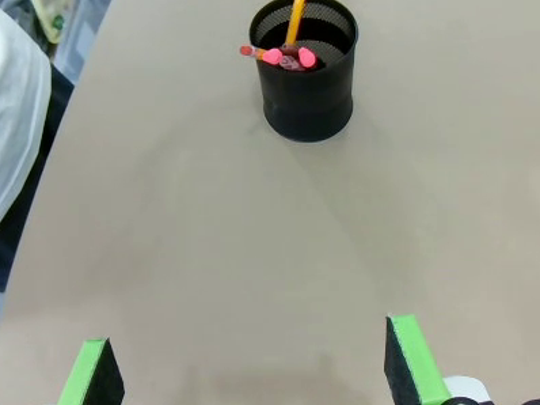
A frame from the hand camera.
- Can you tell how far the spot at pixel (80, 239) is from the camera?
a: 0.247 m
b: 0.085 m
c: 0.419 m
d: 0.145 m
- c
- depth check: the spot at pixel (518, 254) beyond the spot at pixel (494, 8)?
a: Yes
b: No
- b
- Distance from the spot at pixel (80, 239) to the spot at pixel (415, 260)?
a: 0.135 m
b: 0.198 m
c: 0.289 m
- c
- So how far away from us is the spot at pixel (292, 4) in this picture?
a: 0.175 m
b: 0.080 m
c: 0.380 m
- c
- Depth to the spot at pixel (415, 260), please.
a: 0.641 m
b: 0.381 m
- b
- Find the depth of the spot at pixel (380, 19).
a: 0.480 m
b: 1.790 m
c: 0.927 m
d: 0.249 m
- a
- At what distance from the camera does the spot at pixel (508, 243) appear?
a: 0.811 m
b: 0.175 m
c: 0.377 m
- c
